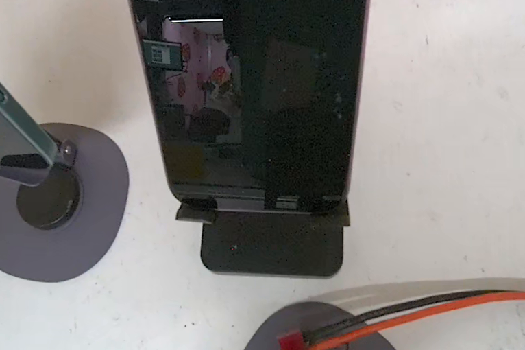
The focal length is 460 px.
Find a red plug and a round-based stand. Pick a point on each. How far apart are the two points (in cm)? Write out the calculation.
Red plug: at (292, 341), depth ~ 19.9 cm
Round-based stand: at (45, 230), depth ~ 24.4 cm
Gap across the image ~ 13.5 cm
Depth gap = 24.4 - 19.9 = 4.5 cm
Total distance = sqrt(gap across the image**2 + depth gap**2) = sqrt(13.5**2 + 4.5**2) = 14.2 cm
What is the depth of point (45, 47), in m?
0.274
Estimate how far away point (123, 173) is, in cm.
24.9
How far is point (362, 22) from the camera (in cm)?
13.3
